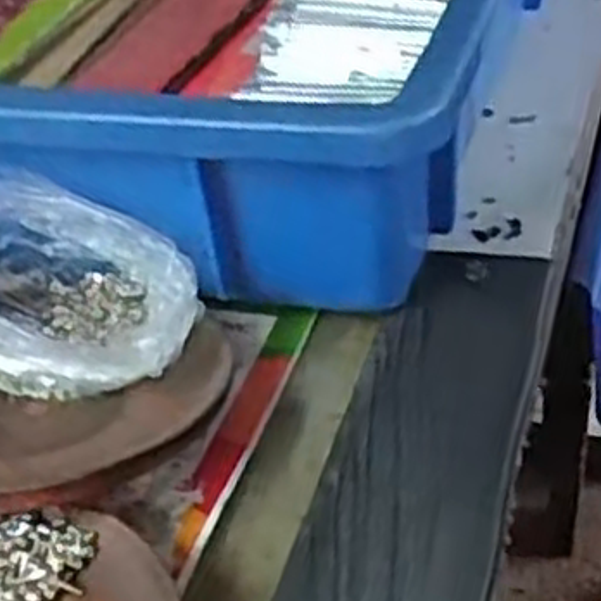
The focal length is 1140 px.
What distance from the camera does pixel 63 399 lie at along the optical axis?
340 mm

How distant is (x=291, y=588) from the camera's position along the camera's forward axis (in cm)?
27.9

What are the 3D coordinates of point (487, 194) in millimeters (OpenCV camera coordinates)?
(70, -39, 425)

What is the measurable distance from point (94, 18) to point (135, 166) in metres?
0.228

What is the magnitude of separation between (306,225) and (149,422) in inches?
2.86

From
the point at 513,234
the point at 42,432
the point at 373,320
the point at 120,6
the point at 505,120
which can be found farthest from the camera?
the point at 120,6

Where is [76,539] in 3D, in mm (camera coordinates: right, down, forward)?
(-58, 62, 292)

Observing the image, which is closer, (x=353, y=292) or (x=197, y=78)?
(x=353, y=292)

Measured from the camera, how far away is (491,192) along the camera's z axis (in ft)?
1.393

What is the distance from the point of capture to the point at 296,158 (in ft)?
1.015

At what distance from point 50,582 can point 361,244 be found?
13.0cm

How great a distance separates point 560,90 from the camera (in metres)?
0.475

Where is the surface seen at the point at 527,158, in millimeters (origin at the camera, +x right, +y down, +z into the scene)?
(87, -55, 441)

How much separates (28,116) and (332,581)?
0.156 m

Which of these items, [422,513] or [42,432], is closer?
[422,513]

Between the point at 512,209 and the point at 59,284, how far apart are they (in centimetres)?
16.2

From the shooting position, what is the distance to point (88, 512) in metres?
0.295

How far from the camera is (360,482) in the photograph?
302mm

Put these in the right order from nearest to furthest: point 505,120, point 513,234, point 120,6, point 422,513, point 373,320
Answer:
point 422,513 < point 373,320 < point 513,234 < point 505,120 < point 120,6

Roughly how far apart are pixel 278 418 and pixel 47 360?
0.228 ft

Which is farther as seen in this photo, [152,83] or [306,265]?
[152,83]

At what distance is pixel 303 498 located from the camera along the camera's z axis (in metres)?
0.315

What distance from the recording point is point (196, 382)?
33.7 centimetres
